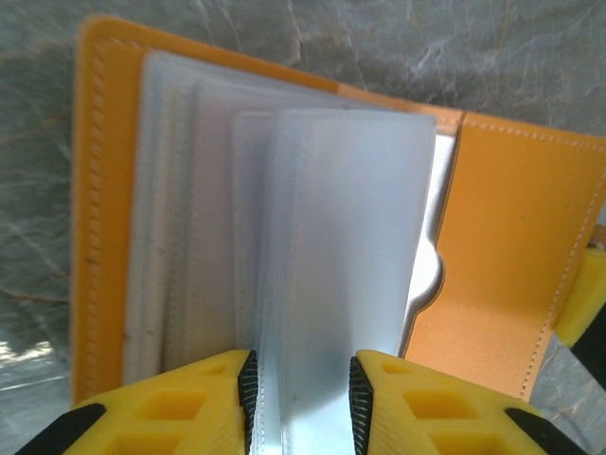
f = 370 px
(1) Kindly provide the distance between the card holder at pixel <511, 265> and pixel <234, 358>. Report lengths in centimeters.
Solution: 9.6 centimeters.
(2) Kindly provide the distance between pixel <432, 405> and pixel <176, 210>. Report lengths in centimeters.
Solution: 6.8 centimeters.
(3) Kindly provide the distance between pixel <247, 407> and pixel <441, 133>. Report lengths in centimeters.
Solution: 9.1 centimeters.
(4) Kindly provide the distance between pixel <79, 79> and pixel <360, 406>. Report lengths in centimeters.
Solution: 9.2 centimeters.
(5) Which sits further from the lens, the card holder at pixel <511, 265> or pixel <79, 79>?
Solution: The card holder at pixel <511, 265>.
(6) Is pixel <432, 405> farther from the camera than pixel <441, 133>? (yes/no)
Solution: No.
